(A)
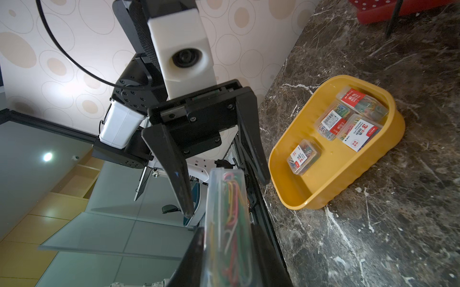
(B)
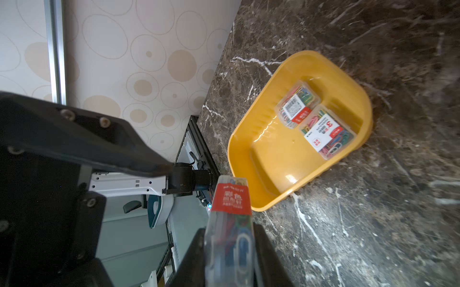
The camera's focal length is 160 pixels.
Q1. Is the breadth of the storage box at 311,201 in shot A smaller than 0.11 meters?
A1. no

